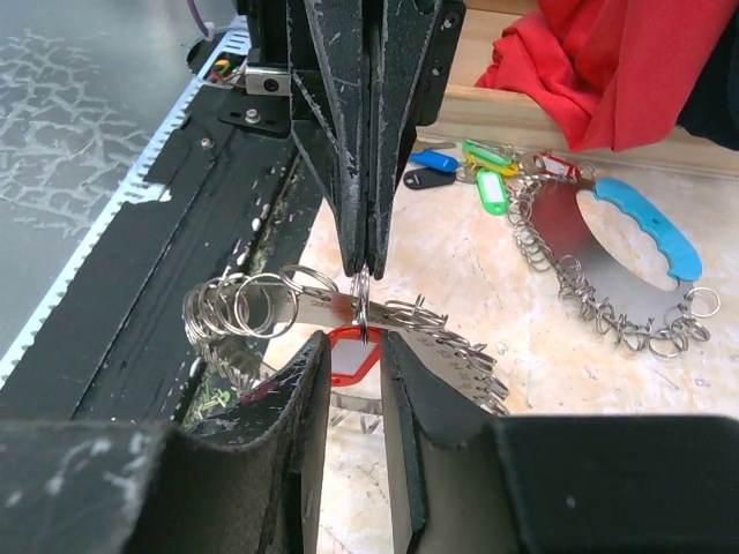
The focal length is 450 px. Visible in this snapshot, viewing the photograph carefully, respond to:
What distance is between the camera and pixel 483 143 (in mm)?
428

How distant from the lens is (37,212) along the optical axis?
36.2 cm

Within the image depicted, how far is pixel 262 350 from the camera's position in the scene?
1.072 feet

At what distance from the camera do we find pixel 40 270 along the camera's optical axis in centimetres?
33.7

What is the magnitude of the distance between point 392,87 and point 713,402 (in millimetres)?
333

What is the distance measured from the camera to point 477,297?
0.35m

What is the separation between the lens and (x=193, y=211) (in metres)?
0.37

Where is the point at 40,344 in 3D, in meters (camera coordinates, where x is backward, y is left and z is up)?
(-0.309, 0.226, -0.044)

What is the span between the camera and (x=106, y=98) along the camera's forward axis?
431 mm

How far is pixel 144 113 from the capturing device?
0.42m

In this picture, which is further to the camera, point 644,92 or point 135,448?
point 644,92

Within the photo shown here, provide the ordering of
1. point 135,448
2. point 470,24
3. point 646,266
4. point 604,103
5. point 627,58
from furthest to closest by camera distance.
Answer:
1. point 470,24
2. point 646,266
3. point 604,103
4. point 627,58
5. point 135,448

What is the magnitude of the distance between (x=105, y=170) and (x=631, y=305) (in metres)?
0.45

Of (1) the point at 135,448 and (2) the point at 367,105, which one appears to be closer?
(1) the point at 135,448

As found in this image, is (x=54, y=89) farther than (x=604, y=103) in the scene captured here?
Yes

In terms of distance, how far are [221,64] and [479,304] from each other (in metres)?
0.36

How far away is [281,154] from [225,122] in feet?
0.21

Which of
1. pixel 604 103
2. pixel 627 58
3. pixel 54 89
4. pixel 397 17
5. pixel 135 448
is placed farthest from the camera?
pixel 54 89

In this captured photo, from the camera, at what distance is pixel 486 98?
39.0 centimetres

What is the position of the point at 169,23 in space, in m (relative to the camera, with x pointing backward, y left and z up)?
(-0.497, 0.222, 0.286)

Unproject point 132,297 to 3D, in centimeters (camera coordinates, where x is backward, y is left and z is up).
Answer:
(-33.0, 17.4, -1.2)

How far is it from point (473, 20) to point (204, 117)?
13.18 inches

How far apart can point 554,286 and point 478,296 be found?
0.06 m
